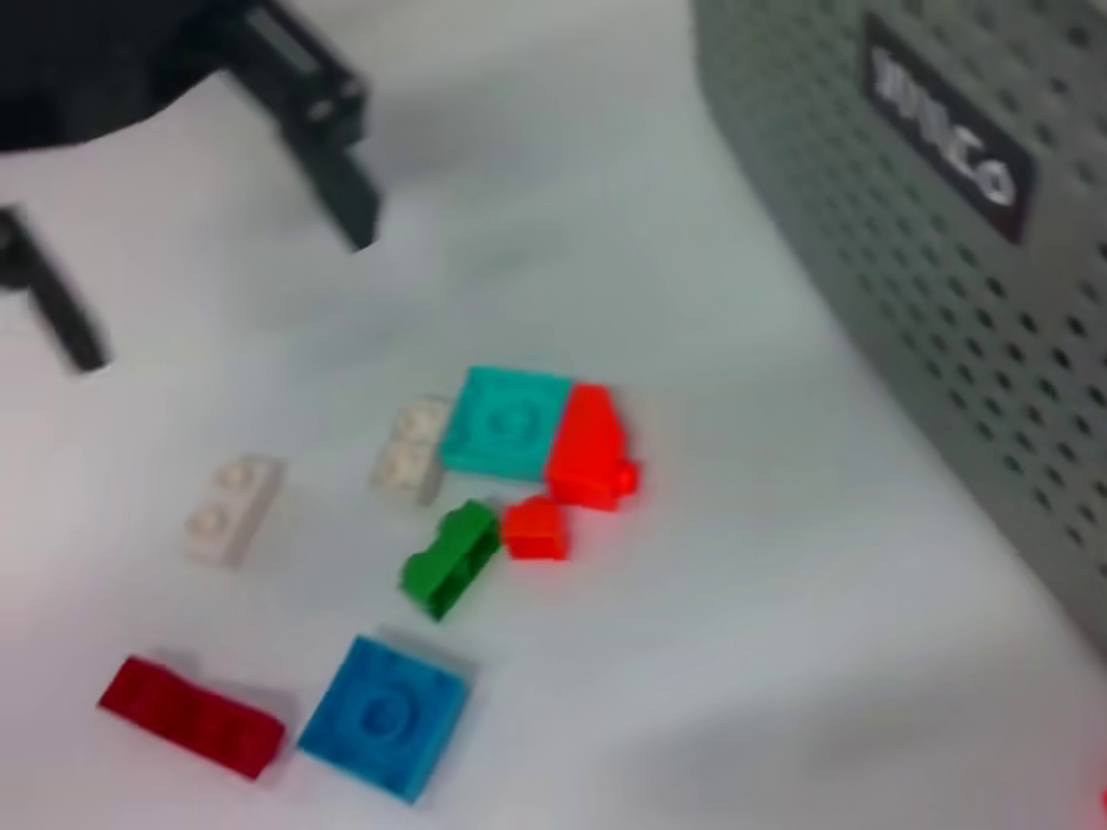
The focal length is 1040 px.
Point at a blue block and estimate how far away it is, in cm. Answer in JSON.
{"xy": [383, 721], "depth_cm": 25.8}
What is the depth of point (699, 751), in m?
0.25
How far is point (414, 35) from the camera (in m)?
0.41
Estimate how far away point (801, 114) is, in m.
0.28
